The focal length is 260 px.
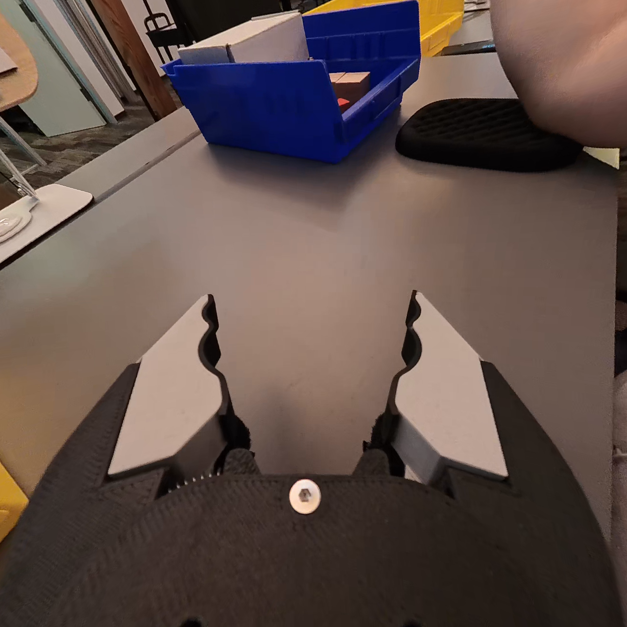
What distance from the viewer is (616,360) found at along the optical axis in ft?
0.746

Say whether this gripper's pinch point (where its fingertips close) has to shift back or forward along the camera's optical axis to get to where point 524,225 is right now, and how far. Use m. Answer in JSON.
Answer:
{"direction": "forward", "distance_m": 0.071}

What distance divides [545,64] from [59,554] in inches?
15.64

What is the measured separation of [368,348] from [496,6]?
338 millimetres

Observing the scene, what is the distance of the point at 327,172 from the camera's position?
13.00 inches

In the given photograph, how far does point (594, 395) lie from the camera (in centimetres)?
14.4

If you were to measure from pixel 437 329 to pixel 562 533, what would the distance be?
62 millimetres

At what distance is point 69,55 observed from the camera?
270.9cm

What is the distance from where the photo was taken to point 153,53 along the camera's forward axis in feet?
11.140

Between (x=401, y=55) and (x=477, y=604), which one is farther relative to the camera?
(x=401, y=55)

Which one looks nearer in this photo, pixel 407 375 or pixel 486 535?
pixel 486 535

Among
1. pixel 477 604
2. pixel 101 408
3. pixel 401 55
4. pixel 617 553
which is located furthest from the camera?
pixel 401 55

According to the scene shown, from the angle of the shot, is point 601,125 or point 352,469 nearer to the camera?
point 352,469

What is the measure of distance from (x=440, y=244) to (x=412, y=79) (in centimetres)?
30.1

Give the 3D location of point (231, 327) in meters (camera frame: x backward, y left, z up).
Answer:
(-0.215, 0.067, -0.011)

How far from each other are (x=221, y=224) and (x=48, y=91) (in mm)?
4627

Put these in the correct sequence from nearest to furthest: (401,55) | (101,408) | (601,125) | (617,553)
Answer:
1. (101,408)
2. (617,553)
3. (601,125)
4. (401,55)

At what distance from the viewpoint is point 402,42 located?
1.172ft

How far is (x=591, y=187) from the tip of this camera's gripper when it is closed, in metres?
0.280

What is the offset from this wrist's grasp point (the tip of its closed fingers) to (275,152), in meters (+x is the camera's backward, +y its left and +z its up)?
(-0.224, 0.054, 0.216)

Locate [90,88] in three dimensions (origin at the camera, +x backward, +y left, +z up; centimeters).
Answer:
(-292.2, 247.2, 249.4)

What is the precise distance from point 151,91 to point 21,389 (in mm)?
3165

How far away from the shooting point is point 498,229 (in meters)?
0.227

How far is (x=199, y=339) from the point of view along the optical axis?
3.80 inches

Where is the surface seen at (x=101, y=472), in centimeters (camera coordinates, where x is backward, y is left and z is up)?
(-5.8, 4.7, -3.5)

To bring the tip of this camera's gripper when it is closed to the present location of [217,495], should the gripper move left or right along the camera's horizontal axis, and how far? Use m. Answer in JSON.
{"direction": "left", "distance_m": 0.018}

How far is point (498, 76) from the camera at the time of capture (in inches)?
15.80
